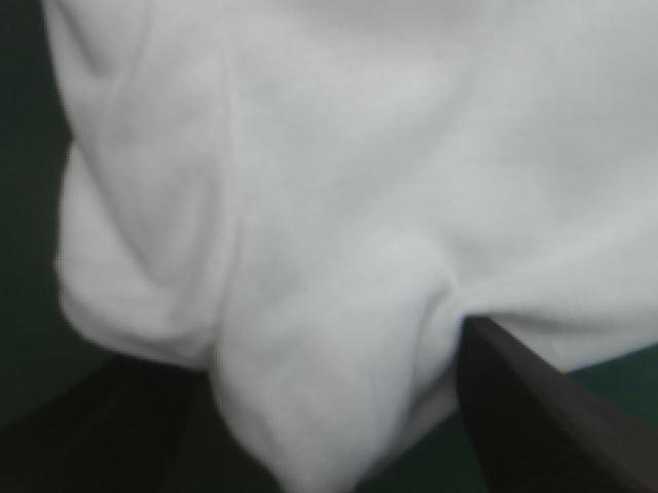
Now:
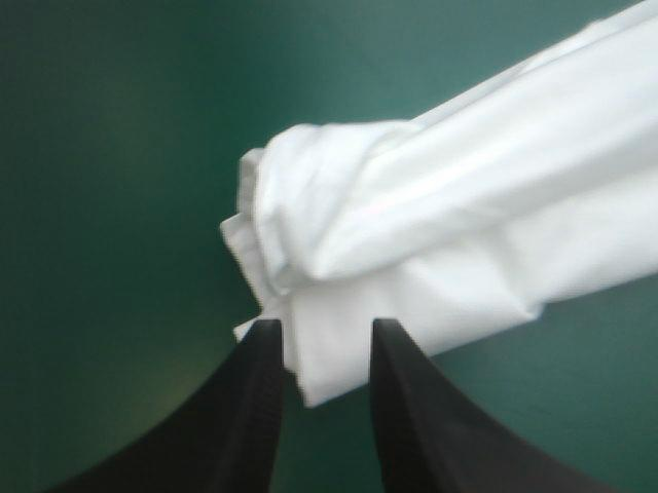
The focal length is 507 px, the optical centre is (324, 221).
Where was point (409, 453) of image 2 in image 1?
on the gripper
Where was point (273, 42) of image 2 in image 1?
out of view
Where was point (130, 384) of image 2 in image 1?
out of view
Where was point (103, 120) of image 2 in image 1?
out of view
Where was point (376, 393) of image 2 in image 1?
on the gripper
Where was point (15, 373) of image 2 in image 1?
out of view
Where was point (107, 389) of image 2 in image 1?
out of view
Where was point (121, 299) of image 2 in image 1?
out of view
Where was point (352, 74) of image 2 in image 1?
out of view
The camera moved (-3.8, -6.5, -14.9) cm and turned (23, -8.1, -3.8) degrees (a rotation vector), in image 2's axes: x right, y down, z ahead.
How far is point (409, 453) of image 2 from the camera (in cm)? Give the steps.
Same point in image 1: it moves with the camera, so can't triangulate
Depth ≈ 7.7 cm
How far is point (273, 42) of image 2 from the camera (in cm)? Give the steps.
Same point in image 1: out of view, so can't triangulate
Depth ≈ 29.1 cm
